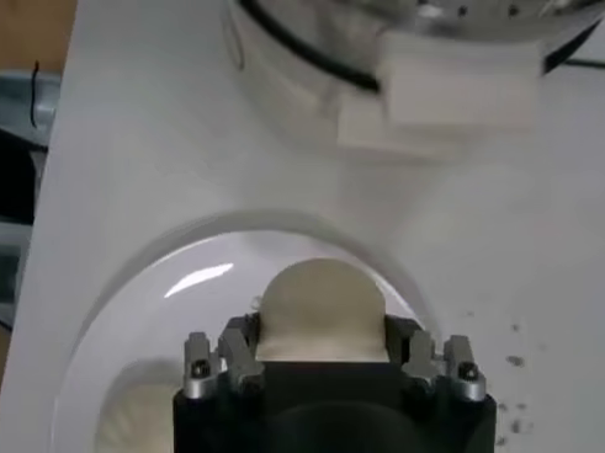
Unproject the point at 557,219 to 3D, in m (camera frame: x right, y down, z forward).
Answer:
(0.253, -0.007, 0.403)

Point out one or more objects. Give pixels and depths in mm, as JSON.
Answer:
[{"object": "plate", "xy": [123, 308], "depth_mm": 334}]

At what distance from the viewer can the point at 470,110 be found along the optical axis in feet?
0.668

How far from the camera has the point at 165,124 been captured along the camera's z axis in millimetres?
392

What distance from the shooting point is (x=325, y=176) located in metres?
0.394

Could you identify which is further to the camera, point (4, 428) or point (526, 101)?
point (4, 428)

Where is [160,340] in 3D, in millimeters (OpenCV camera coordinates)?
(-120, 96, 342)

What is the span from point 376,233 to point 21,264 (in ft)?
2.690

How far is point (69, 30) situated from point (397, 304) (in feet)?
4.448

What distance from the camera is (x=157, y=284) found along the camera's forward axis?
13.43 inches

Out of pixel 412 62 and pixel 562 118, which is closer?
pixel 412 62

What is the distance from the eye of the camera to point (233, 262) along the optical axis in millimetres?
351

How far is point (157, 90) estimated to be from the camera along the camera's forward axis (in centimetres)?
39.8

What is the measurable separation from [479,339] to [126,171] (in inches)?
14.27

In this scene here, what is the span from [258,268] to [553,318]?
0.282 m

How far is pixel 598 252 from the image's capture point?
0.399 meters

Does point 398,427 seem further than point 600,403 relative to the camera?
No

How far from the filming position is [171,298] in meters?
0.345
